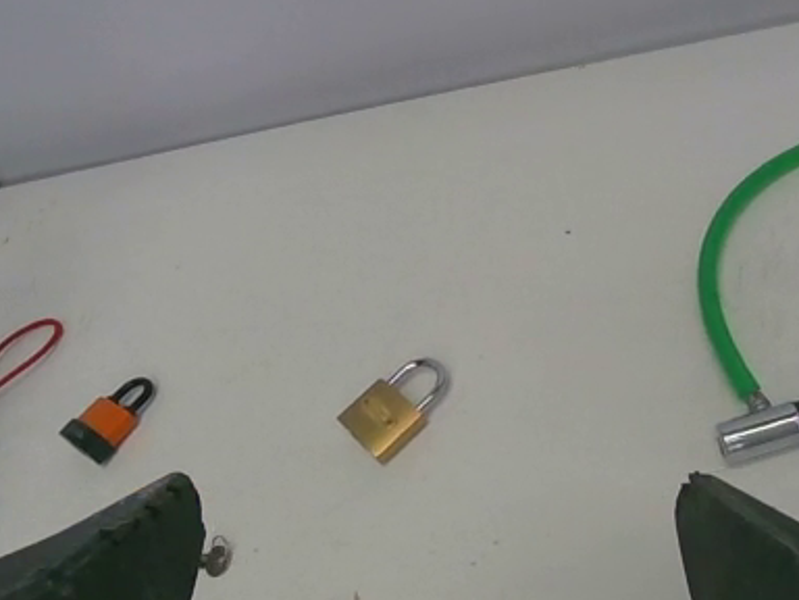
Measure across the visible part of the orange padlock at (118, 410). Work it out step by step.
True size: about 7.1 cm
Opposite edges: (81, 448), (149, 380)
Size in pixels = sqrt((149 - 81)^2 + (448 - 380)^2) = 96 px
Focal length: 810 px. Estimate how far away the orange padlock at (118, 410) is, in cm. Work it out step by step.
Distance = focal length * true size / size in pixels = 810 * 7.1 / 96 = 59.9 cm
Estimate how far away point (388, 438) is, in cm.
49.3
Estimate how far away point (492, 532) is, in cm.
44.6
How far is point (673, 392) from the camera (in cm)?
45.5
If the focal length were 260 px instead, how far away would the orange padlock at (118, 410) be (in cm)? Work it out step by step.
Distance = focal length * true size / size in pixels = 260 * 7.1 / 96 = 19.2 cm
